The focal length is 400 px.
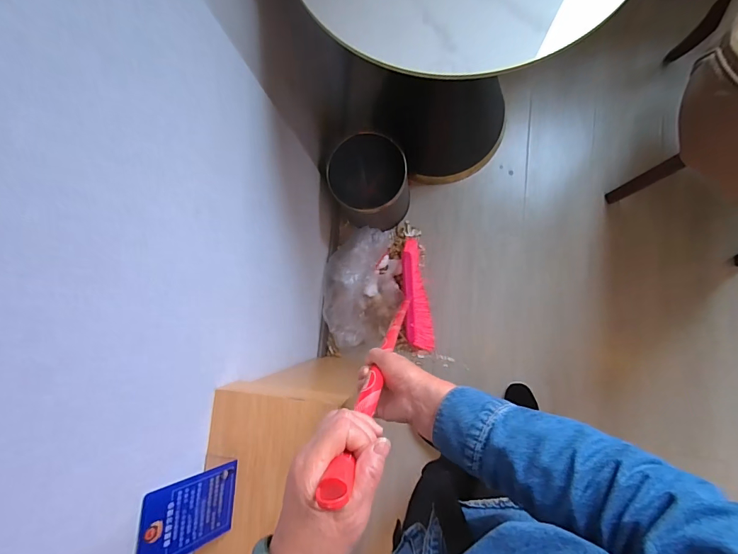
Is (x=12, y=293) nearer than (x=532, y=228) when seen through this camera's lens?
Yes

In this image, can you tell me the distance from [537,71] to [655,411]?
976mm

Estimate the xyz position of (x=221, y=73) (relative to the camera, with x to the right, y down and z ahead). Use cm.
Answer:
(-19.6, -27.0, 52.5)

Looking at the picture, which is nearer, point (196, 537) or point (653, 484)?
point (653, 484)

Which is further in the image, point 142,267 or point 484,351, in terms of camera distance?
point 484,351

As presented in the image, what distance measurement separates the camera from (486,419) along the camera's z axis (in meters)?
0.39

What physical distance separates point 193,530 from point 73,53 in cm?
55.5

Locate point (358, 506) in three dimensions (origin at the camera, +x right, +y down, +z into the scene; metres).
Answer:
(-0.007, 0.156, 0.268)

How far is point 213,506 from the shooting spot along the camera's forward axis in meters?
0.55

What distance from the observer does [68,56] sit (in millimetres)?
318

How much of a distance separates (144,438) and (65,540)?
4.49 inches

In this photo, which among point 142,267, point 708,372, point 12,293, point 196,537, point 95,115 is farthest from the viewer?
point 708,372

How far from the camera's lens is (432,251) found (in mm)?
1219

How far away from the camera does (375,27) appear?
22.07 inches

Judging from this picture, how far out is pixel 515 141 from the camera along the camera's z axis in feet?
3.77

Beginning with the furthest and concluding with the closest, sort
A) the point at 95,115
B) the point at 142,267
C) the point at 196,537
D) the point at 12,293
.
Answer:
the point at 196,537, the point at 142,267, the point at 95,115, the point at 12,293

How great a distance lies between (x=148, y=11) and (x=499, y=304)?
1.05 m

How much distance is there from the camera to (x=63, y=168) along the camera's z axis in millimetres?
325

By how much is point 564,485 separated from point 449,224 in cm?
92.9

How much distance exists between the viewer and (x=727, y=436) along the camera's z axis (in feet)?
3.31

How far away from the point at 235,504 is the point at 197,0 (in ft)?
2.20

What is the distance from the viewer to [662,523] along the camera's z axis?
10.38 inches

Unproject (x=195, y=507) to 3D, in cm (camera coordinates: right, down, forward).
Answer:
(-23.1, 30.6, 52.5)
